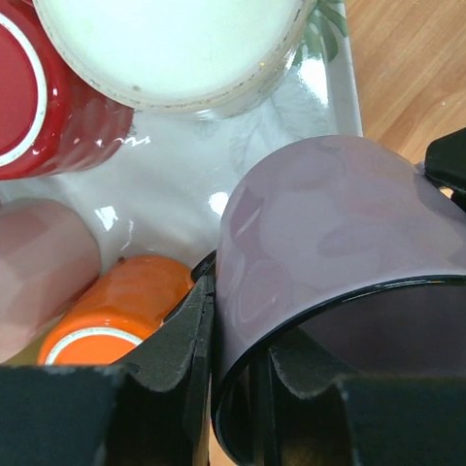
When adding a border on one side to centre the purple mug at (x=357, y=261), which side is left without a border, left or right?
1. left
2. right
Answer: 1. left
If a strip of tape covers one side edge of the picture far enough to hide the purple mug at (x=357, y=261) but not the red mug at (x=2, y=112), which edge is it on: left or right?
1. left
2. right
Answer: 2. right
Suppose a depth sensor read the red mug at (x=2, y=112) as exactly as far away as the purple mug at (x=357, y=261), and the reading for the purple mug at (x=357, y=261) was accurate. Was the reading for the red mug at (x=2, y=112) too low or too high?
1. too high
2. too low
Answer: 2. too low
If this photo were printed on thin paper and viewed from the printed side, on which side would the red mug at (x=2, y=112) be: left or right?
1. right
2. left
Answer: 2. left
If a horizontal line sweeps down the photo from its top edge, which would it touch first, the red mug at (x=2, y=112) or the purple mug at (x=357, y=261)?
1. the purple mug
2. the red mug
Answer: 2. the red mug
